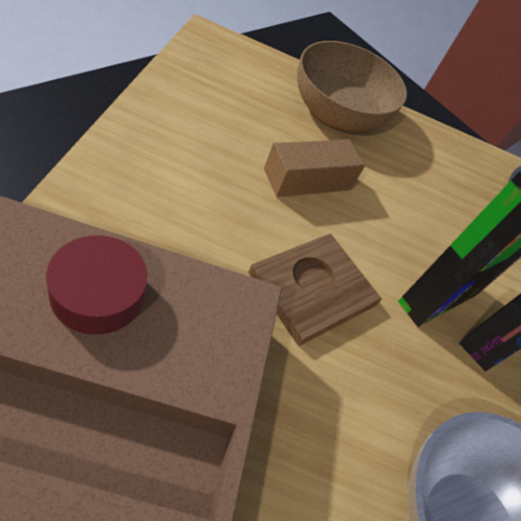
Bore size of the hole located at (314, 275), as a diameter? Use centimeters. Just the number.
2.6
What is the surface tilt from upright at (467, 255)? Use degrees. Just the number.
0
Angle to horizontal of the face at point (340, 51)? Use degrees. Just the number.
83
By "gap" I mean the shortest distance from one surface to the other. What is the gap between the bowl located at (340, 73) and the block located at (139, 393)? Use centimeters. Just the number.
17.2
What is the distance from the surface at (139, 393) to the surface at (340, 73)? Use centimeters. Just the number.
32.5
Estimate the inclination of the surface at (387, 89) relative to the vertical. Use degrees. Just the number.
20
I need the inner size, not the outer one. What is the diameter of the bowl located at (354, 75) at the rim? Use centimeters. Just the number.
8.3
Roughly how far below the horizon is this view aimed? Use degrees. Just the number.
52
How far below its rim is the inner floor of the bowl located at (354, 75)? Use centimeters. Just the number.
2.4
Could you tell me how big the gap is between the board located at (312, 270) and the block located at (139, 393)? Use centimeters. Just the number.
1.2
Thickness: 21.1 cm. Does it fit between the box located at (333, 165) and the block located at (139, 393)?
No.
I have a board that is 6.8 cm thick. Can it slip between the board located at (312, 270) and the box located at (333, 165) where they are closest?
No.
